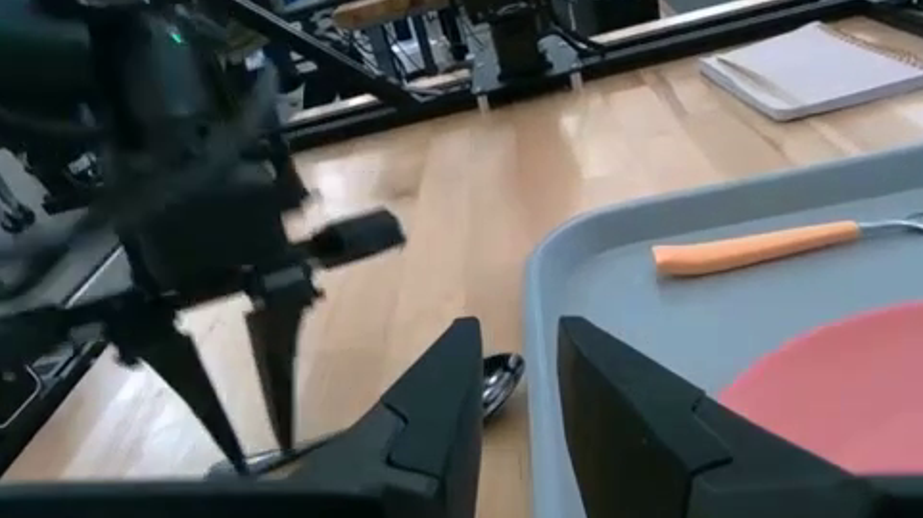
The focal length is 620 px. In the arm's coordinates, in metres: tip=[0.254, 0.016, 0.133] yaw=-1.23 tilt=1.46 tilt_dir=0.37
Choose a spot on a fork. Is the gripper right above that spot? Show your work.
Fork: pixel (684, 259)
Where the gripper would land: below the image
Offset right in the image ≈ 0.077 m
Offset up in the image ≈ 0.212 m
Image right, in the arm's axes = (cos(yaw), sin(yaw)) = (cos(-1.23), sin(-1.23)) = (0.334, -0.942)
Image up, in the arm's axes = (-sin(yaw), cos(yaw)) = (0.942, 0.334)
Move = offset right × image right + offset up × image up = 0.077 × (0.334, -0.942) + 0.212 × (0.942, 0.334) = (0.225, -0.002) m
New position = tip + move = (0.254, 0.016) + (0.225, -0.002) = (0.479, 0.014) m
Length of the move = √(0.225² + (-0.002)²) = 0.225 m
Lined up (within 0.02 m)? 0.225 ≥ 0.02, so no
